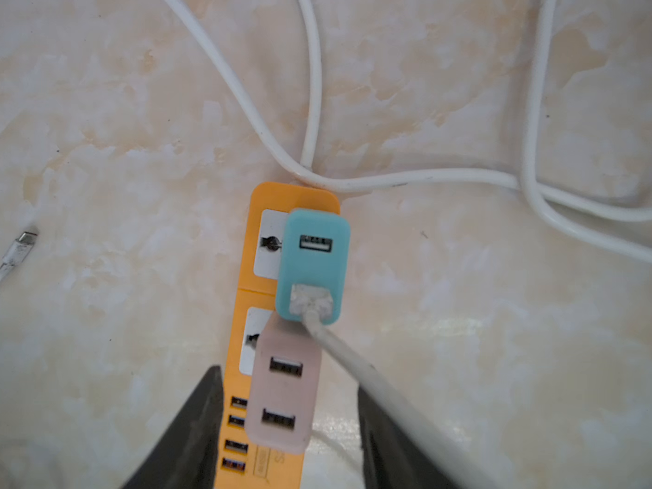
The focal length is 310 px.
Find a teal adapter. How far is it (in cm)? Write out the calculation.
Position in the image: (317, 230)
Edge pixels: (280, 262), (345, 270)
Size in pixels = sqrt((345 - 280)**2 + (270 - 262)**2) = 65 px
Physical size ~ 2.6 cm
Depth = focal length * physical size / size in pixels = 310 * 2.6 / 65 = 12.4 cm
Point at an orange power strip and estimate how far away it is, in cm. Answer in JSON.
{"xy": [259, 473], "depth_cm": 15.7}
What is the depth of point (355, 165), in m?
0.192
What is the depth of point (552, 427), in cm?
18.1
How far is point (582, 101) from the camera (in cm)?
18.1
